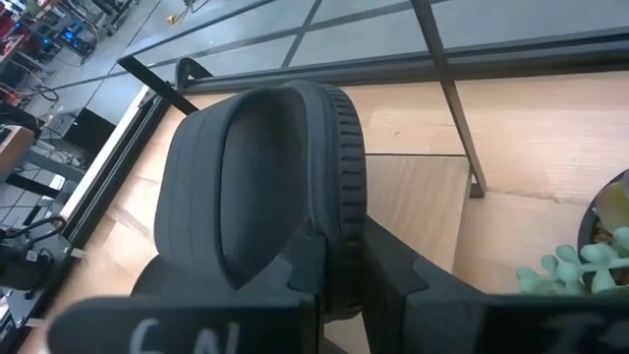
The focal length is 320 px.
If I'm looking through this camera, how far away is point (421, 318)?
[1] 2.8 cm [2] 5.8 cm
2
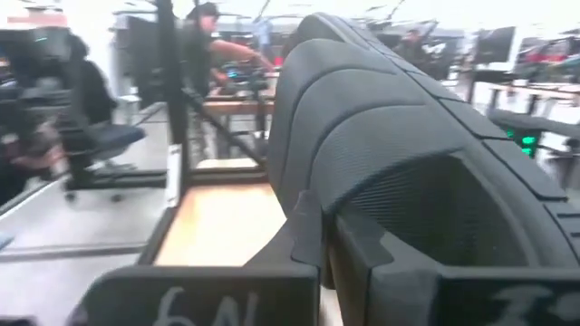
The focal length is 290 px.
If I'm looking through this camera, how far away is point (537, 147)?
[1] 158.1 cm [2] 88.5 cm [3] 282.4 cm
3
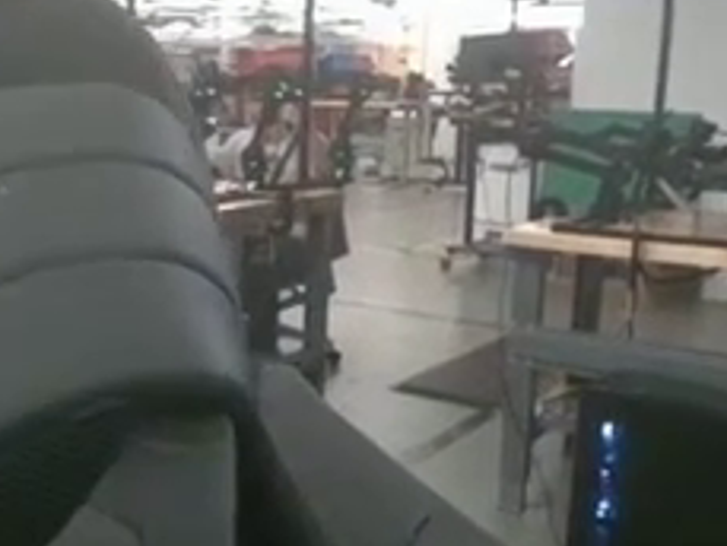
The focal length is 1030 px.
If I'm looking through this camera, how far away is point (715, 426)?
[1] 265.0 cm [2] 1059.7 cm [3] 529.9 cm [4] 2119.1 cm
1
